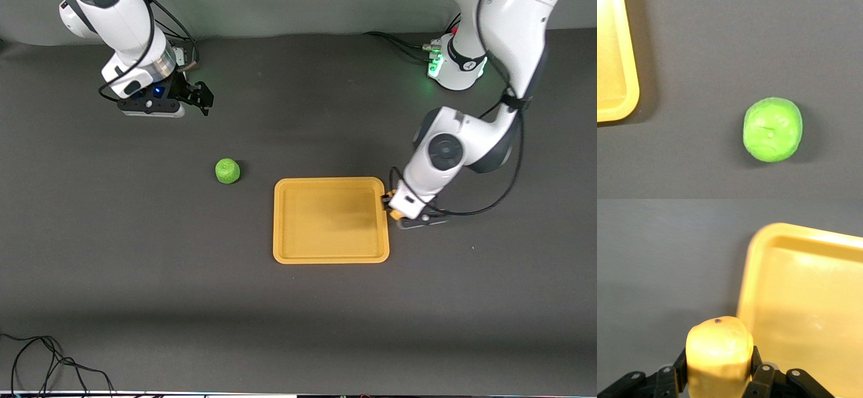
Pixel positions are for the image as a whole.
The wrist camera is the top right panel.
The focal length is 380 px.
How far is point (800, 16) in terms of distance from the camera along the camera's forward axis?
456 mm

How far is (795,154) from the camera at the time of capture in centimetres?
47.2

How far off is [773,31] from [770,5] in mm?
30

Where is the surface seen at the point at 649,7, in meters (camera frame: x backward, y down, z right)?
(-0.484, -0.108, -0.094)

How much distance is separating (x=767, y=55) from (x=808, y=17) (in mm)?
66

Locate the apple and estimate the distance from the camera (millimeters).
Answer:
(773, 129), 410 millimeters

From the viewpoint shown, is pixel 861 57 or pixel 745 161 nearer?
pixel 861 57

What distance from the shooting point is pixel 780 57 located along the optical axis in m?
0.465

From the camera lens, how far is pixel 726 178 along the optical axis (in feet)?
1.601

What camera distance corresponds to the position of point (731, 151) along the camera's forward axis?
484mm

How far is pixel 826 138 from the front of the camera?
46.4cm

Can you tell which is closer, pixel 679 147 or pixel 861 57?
pixel 861 57

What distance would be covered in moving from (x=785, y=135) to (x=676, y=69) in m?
0.164

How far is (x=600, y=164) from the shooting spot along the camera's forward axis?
51.2 cm

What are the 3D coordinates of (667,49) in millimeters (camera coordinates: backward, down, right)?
(-485, -60, -73)

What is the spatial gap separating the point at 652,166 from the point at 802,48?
0.243m

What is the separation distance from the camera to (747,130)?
0.418m
